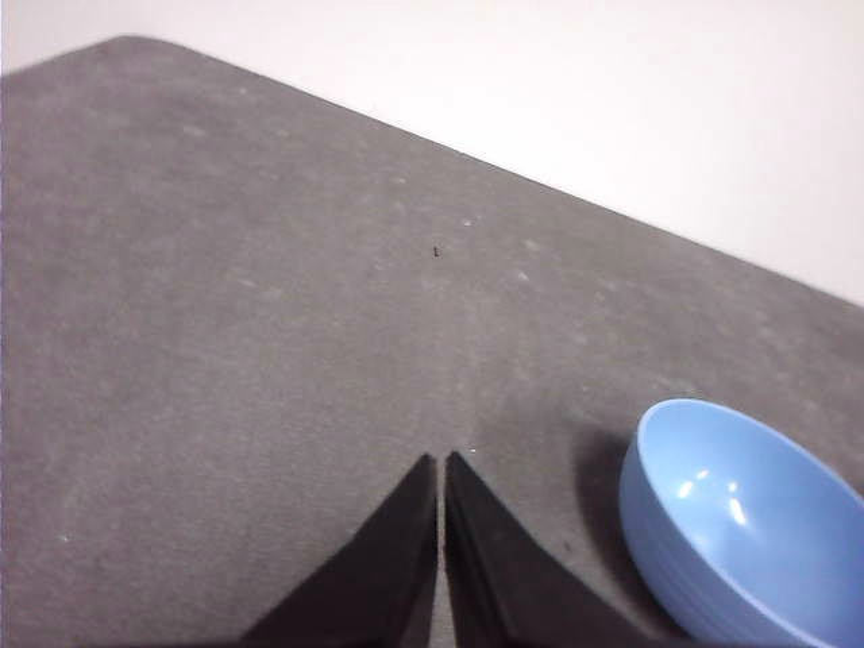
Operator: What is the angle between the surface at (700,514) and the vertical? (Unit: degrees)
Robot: 69
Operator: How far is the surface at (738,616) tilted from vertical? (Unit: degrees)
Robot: 13
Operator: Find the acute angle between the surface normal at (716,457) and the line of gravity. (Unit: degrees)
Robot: 66
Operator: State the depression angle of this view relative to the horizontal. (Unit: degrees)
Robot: 32
